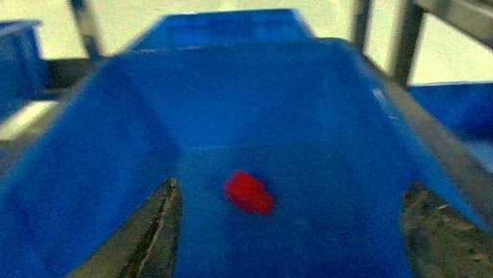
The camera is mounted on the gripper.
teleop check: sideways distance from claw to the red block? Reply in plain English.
The horizontal offset in the image from the tool tip to the red block is 2.2 cm to the left.
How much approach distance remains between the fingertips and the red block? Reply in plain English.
The axial distance from the jaws to the red block is 29.1 cm.
